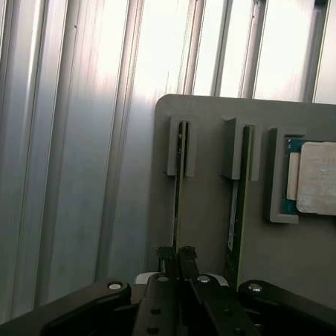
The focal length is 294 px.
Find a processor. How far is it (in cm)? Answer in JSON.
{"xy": [329, 177], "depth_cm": 17.3}
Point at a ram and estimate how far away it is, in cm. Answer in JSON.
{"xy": [178, 187], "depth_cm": 16.7}
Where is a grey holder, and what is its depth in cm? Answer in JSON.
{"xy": [206, 203], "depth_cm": 18.8}
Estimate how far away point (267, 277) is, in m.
0.190
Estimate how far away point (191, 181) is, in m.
0.187
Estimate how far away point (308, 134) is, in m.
0.181
